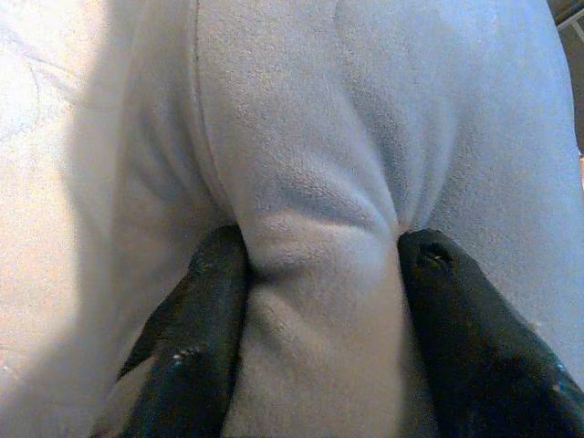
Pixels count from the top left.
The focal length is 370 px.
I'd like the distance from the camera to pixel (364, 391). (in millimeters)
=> It's about 67 mm away.
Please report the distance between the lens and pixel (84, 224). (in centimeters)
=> 12.4 cm or so.
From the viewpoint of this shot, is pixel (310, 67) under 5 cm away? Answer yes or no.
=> No
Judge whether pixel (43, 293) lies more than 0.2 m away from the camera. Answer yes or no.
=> No
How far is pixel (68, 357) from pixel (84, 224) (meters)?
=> About 0.041 m, straight-line.
